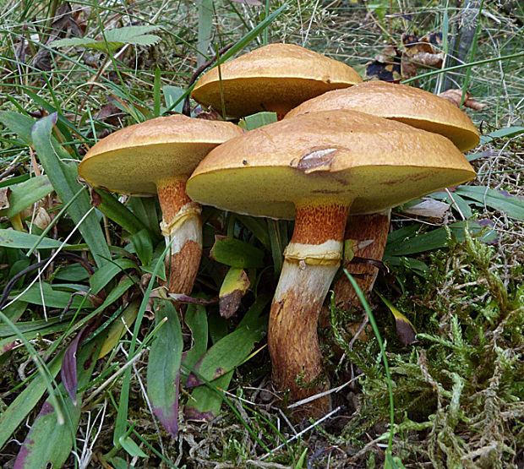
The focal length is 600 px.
The span of the weed leaf at (69, 188) from edge to edge is 1 cm.
The bigger of the two, the reddish brown stem at (305, 302) or the purple-tinged leaf at (166, 367), is the reddish brown stem.
Between the weed leaf at (69, 188) and the purple-tinged leaf at (166, 367), the one closer to the camera is the purple-tinged leaf.
